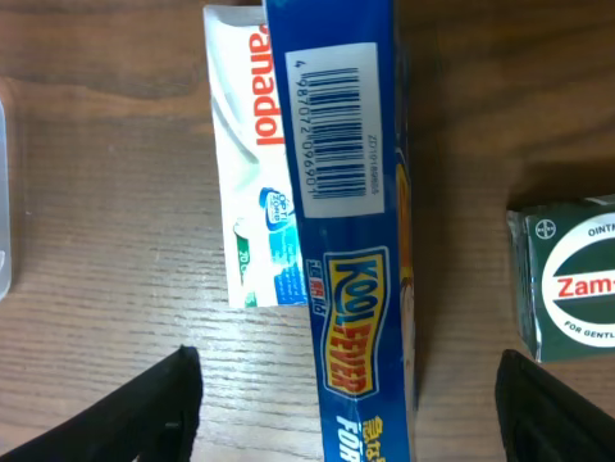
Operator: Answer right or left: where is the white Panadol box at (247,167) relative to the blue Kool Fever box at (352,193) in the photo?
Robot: Left
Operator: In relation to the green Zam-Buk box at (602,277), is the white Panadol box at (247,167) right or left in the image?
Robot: Left
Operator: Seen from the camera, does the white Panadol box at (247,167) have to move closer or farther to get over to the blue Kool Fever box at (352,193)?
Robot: Closer
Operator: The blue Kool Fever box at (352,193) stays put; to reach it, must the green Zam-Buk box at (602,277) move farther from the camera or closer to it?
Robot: Closer
